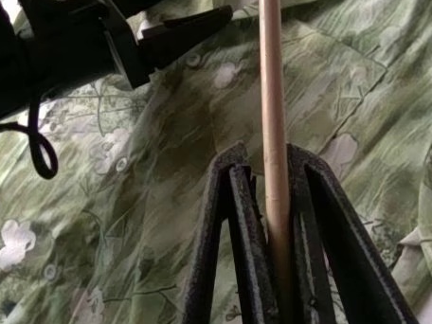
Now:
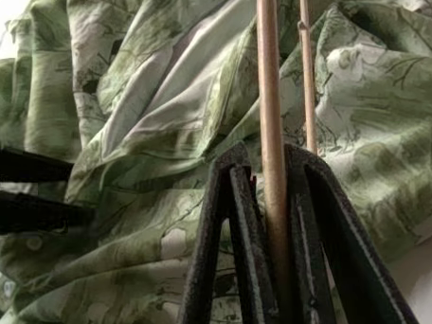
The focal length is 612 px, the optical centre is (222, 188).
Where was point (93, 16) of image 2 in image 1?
hidden
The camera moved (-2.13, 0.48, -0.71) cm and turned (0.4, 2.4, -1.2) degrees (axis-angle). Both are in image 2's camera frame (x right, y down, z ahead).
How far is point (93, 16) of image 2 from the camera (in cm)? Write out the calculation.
Match in image 1: hidden, so can't triangulate
Depth by eye ≈ 56.4 cm
